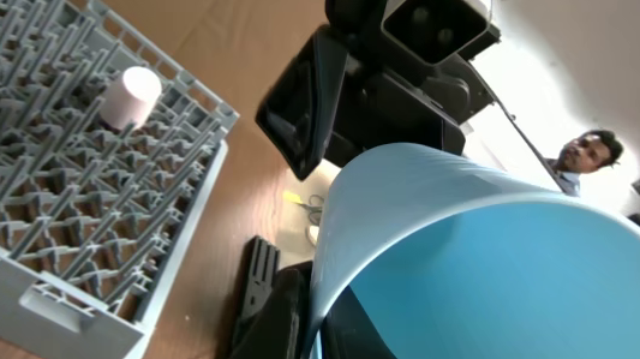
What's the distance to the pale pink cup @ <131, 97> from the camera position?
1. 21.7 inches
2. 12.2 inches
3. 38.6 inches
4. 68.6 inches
1.
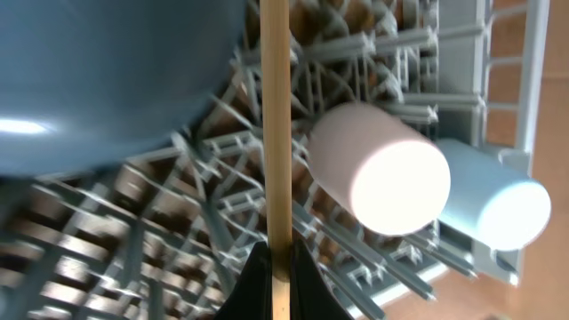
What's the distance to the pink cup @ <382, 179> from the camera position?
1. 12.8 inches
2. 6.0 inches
2.
